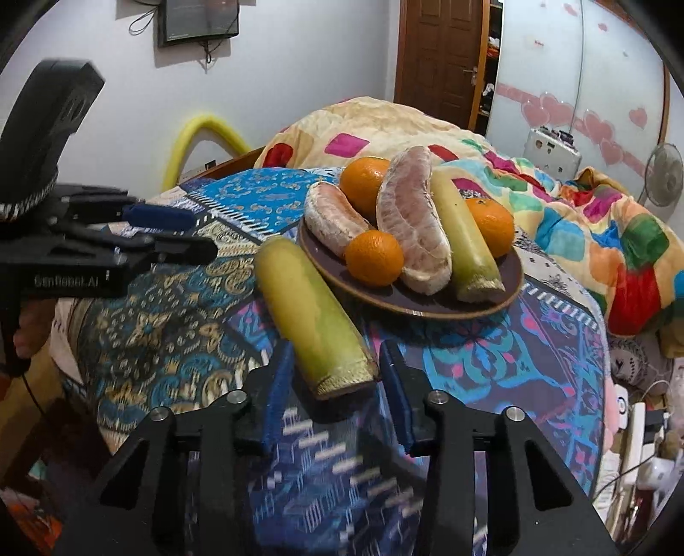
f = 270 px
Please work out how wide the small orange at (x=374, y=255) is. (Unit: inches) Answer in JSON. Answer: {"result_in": 1.4}
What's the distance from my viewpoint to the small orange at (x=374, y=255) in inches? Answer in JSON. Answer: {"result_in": 6.1}
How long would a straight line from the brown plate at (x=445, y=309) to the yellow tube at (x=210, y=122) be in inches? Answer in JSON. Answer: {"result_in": 52.6}
